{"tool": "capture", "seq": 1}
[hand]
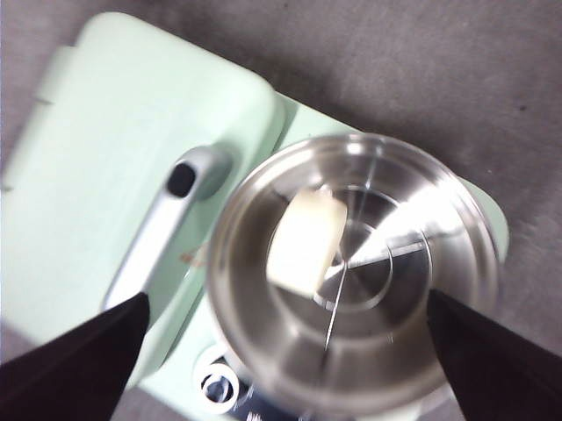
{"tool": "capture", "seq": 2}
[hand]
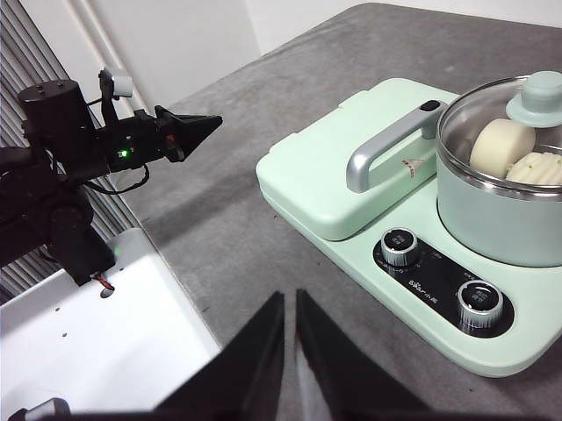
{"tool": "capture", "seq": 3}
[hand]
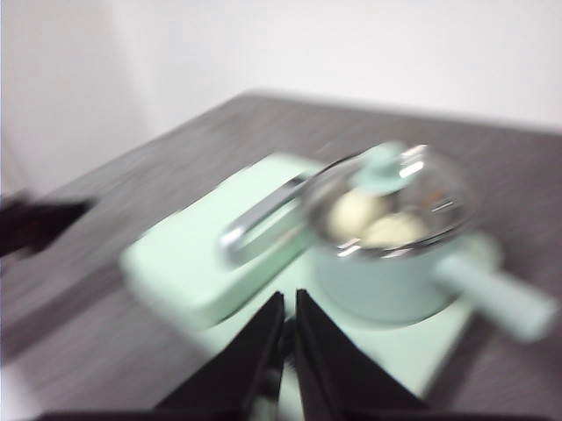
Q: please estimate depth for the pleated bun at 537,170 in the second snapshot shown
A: I'd estimate 12.8in.
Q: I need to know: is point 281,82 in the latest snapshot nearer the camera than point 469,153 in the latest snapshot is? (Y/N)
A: N
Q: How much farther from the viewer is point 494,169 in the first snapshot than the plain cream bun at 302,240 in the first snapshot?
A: 4.3in behind.
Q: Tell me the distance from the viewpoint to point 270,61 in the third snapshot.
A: Around 40.2in.
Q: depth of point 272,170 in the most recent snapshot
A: Its depth is about 21.9in.
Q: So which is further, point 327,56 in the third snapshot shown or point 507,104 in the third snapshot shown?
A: Point 327,56 in the third snapshot shown, by depth.
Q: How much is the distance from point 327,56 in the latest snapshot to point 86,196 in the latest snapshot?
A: About 23.3in, straight-line.
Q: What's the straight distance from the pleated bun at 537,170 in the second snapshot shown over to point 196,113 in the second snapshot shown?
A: About 25.9in apart.
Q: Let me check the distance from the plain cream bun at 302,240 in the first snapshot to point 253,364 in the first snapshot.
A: roughly 2.8in
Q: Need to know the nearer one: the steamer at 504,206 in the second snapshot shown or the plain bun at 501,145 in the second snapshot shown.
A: The steamer is closer.
